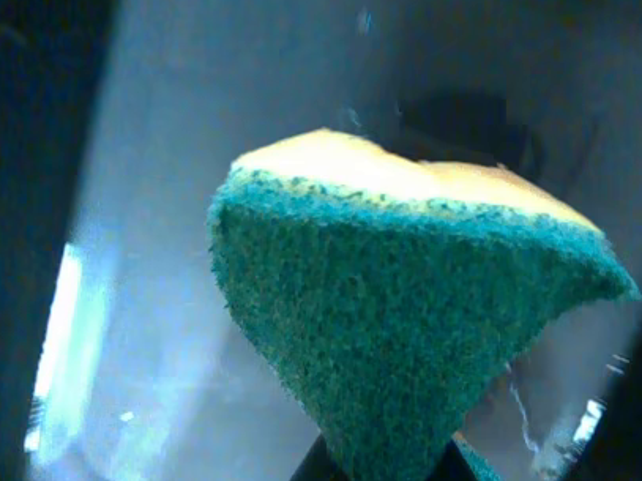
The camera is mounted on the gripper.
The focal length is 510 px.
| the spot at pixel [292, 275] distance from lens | 6 cm |
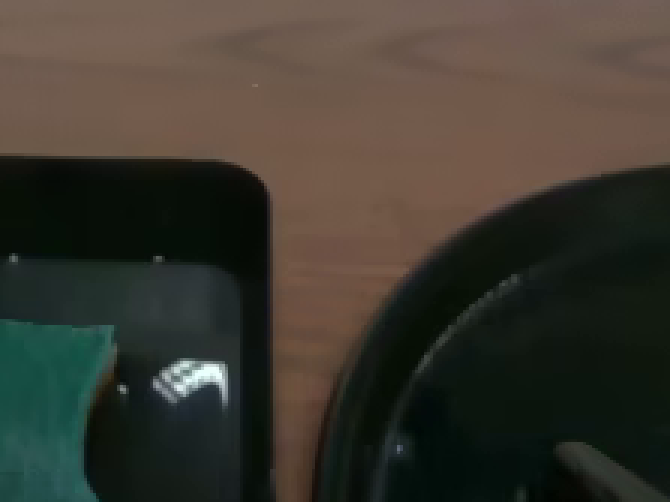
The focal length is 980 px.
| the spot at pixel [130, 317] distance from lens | 34 cm |
